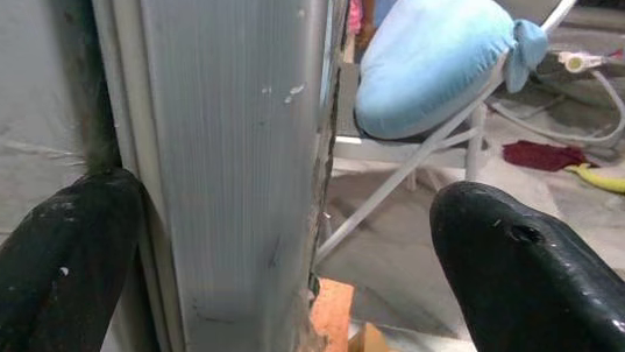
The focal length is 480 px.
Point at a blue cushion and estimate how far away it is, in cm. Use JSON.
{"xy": [430, 58], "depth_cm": 77.3}
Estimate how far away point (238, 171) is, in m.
0.08
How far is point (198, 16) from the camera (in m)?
0.07
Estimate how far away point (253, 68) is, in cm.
7.4
